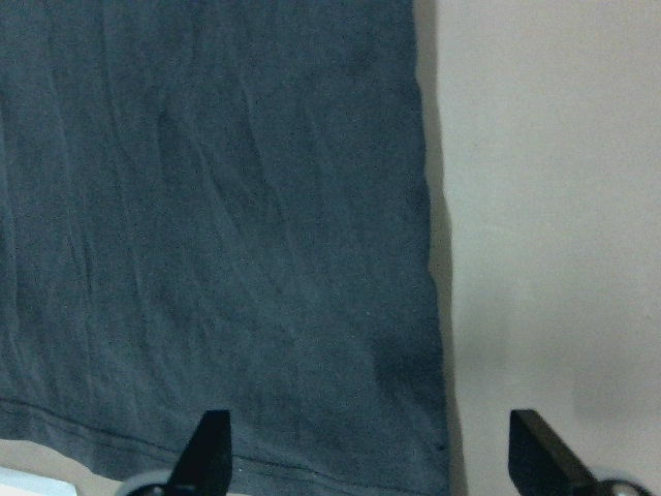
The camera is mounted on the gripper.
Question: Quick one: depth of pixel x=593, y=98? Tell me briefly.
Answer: Pixel x=593, y=98 is at a depth of 145mm.

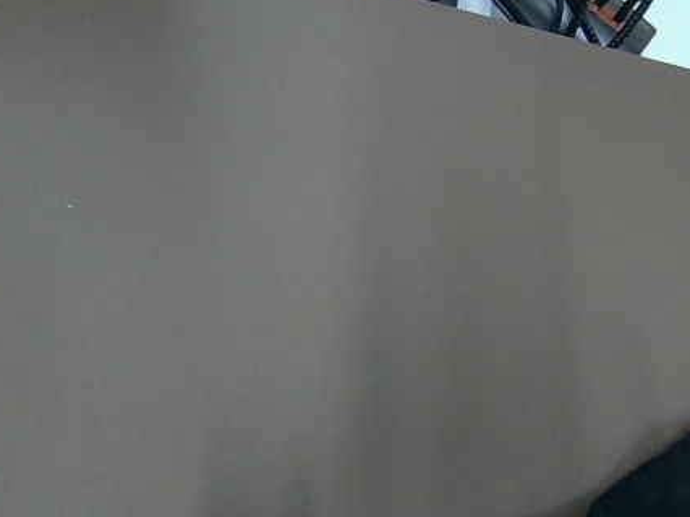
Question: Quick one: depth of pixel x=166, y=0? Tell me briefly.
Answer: Pixel x=166, y=0 is at a depth of 309mm.

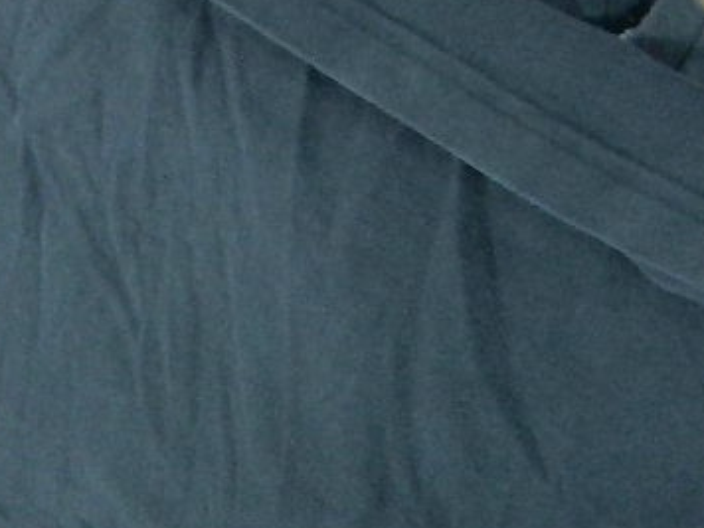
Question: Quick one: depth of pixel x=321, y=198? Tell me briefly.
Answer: Pixel x=321, y=198 is at a depth of 282mm.

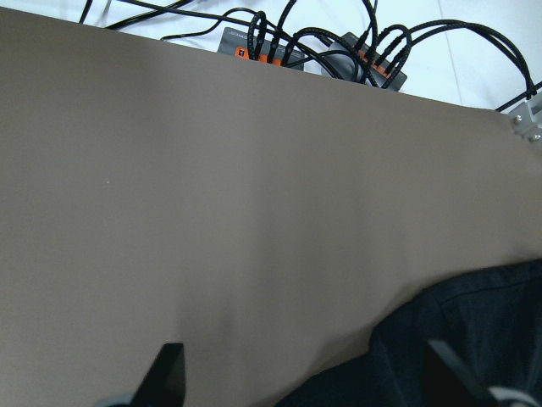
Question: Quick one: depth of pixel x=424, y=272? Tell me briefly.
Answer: Pixel x=424, y=272 is at a depth of 297mm.

